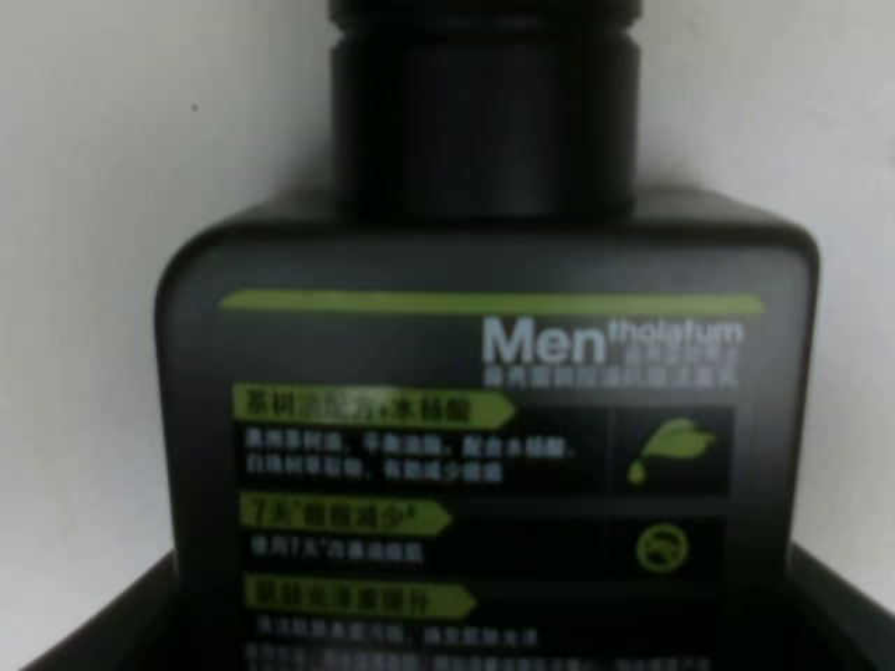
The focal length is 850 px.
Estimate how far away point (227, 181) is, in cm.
11.1
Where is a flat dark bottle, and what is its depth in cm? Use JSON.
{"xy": [483, 448], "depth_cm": 7.3}
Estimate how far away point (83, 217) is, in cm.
11.2
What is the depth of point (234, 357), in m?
0.073
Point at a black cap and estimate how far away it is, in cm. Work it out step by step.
Pixel: (488, 113)
Endpoints: (332, 111), (636, 111)
Apparent size = 636 - 332 = 304 px
Real size ≈ 2.9 cm
Distance = focal length × real size / apparent size = 850 × 2.9 / 304 = 8.1 cm
